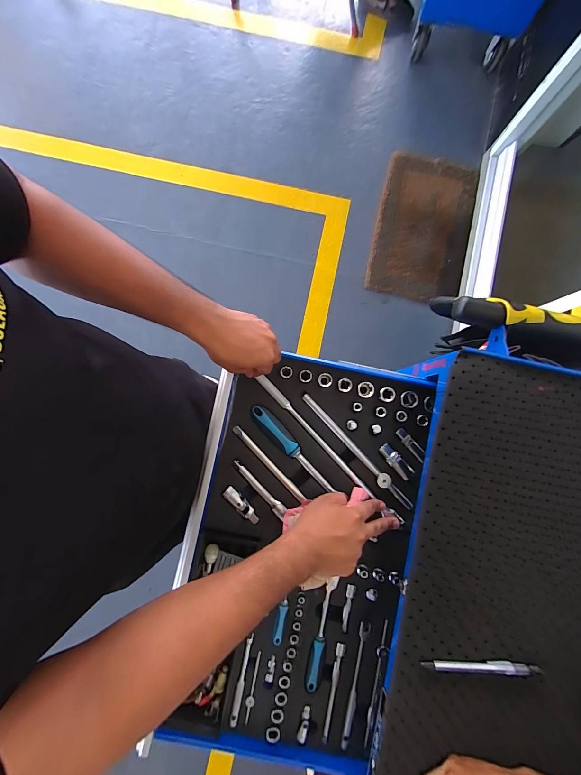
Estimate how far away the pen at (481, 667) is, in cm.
35.5
